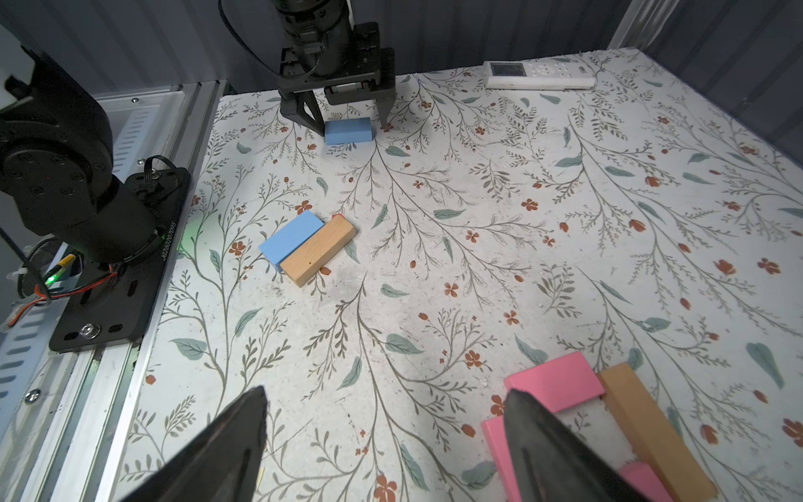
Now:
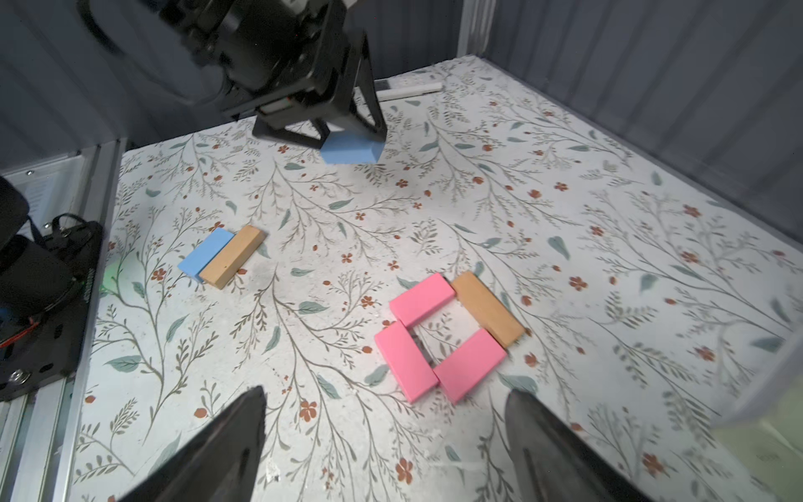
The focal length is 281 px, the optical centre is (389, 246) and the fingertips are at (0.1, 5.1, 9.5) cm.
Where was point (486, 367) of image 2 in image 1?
out of view
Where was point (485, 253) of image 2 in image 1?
[645, 338]
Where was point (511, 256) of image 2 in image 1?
[686, 355]
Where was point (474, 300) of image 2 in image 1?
[635, 415]
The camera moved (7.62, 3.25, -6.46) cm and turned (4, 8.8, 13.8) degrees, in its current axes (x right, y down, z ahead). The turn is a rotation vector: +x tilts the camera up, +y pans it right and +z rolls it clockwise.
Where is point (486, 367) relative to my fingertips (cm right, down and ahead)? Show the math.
Match in image 1: out of view, so can't triangulate
Depth ≈ 23.8 cm
Right of the camera ≈ 8.3 cm
Down from the camera ≈ 9.5 cm
Offset = (right, down, depth) − fingertips = (8.3, 9.5, 23.8) − (0.1, 5.1, 9.5) = (8.2, 4.4, 14.3) cm
Between the fingers? no
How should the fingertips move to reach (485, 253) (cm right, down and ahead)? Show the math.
Match in image 1: (645, 338)
Lens distortion: small
With the camera's turn undone = (645, 338) rotated by (-4, -8.8, -13.8) degrees = (593, 295)
Disparity in x = 593 − 485 = 108 px
Pixels from centre = 593 − 389 = 204 px
Depth = (focal length × move right − pixels from centre × move ahead) / disparity = (281 × 7.62 − 204 × (-6.46)) / 108 = (2141.22 − (-1317.84)) / 108 = 3459.06 / 108 = 32.0 cm
Right of the camera = (x − centre x) × depth / focal length = (485 − 389) × 32.0 / 281 = 10.9 cm
Down from the camera = (y − centre y) × depth / focal length = (253 − 246) × 32.0 / 281 = 0.8 cm
Offset = (right, down, depth) − fingertips = (10.9, 0.8, 32.0) − (0.1, 5.1, 9.5) = (10.8, -4.3, 22.5) cm
Between the fingers? no
